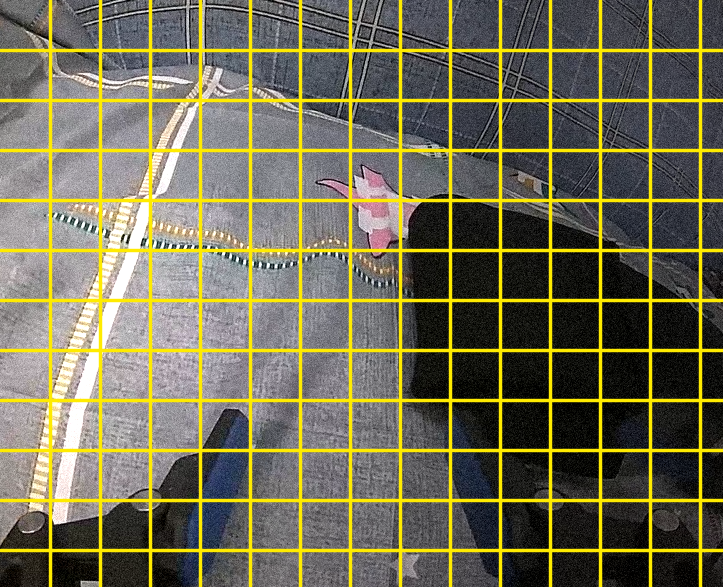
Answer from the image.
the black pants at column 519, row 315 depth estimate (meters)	0.193
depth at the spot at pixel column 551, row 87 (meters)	0.370
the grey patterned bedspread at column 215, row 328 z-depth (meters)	0.172
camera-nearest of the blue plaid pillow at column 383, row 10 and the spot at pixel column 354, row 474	spot at pixel column 354, row 474
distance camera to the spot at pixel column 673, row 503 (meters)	0.210
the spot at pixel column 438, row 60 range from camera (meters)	0.344
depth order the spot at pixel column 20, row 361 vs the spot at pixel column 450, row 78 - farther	spot at pixel column 450, row 78
